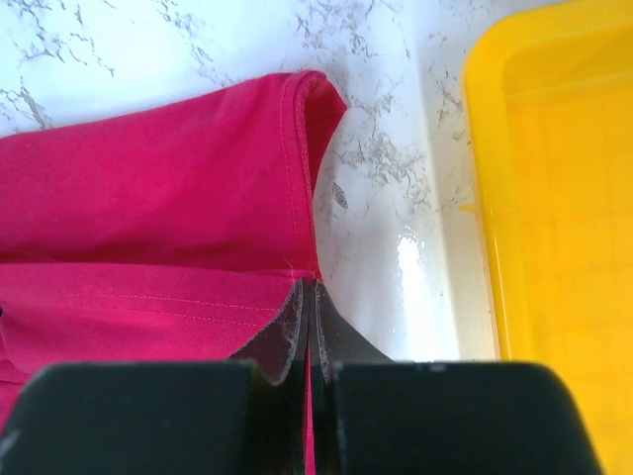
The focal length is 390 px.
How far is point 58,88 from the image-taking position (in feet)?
0.690

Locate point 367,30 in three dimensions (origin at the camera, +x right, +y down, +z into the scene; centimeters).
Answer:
(2.5, -10.1, 18.6)

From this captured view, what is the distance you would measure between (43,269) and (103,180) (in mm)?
58

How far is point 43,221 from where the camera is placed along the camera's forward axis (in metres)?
0.209

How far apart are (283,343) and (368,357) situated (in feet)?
0.068

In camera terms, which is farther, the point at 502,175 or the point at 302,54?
the point at 302,54

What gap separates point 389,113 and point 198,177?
0.099 metres

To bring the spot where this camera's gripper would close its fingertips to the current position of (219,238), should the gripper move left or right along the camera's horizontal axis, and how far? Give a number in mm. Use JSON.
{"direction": "left", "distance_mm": 47}

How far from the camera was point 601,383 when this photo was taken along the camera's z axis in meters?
0.191

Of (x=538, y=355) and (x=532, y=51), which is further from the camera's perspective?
(x=538, y=355)

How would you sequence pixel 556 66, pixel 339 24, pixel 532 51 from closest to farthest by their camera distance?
pixel 532 51, pixel 556 66, pixel 339 24

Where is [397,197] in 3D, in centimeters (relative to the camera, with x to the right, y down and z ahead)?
(4.1, -2.1, 19.5)

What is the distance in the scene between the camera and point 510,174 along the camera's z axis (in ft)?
0.420

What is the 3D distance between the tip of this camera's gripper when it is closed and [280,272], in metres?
0.046

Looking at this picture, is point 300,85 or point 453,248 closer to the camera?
point 300,85

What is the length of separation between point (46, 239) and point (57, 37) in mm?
110

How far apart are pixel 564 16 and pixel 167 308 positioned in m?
0.197

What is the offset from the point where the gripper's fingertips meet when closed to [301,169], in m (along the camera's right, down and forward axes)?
(-0.004, -0.052, 0.026)

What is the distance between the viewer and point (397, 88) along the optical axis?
187 millimetres

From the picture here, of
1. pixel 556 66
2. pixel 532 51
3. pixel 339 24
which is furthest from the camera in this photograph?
pixel 339 24

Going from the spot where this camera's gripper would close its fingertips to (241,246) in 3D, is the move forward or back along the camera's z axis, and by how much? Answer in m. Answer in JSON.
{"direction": "forward", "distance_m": 0.046}

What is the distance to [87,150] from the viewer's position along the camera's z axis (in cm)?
19.5

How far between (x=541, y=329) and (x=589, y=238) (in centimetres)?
4.9

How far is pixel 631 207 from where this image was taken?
0.179m

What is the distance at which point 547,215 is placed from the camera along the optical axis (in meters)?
0.184

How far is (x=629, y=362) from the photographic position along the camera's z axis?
188 mm

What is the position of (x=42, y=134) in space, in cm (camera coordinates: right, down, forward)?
(-14.1, -5.4, 19.8)
